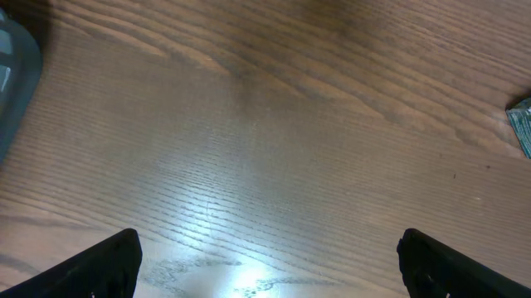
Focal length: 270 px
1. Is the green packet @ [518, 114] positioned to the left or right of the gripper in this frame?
The side of the gripper that the green packet @ [518, 114] is on is the right.
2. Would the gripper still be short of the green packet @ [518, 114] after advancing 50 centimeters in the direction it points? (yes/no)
No
